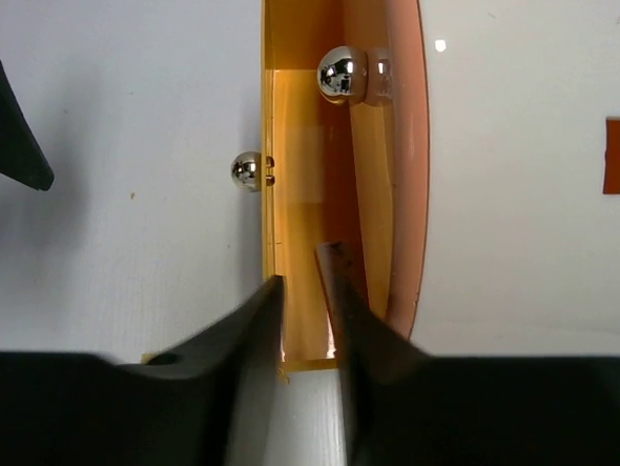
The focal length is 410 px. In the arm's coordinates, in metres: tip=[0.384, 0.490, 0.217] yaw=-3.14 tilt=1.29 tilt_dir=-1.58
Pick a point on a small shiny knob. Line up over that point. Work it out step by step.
Small shiny knob: at (343, 67)
Where the gripper would land: (303, 356)
Gap right in the image ≈ 0.010 m
Gap up in the image ≈ 0.078 m
Image right, in the arm's axes = (cos(yaw), sin(yaw)) = (cos(-3.14), sin(-3.14)) = (-1.000, -0.002)
Image up, in the arm's axes = (-sin(yaw), cos(yaw)) = (0.002, -1.000)
Move = gap right × image right + gap up × image up = 0.010 × (-1.000, -0.002) + 0.078 × (0.002, -1.000) = (-0.010, -0.078) m
Goal = tip + move = (0.384, 0.490) + (-0.010, -0.078) = (0.374, 0.412) m
Distance to move = √((-0.010)² + (-0.078)²) = 0.079 m
Lined up before the move (within 0.02 m)? 0.079 ≥ 0.02, so no
